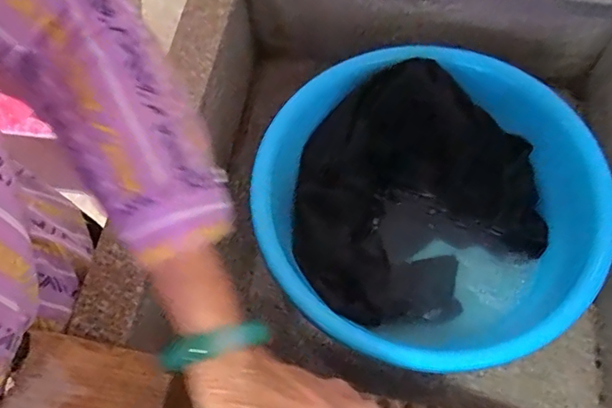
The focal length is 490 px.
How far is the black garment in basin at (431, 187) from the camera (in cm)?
54.1
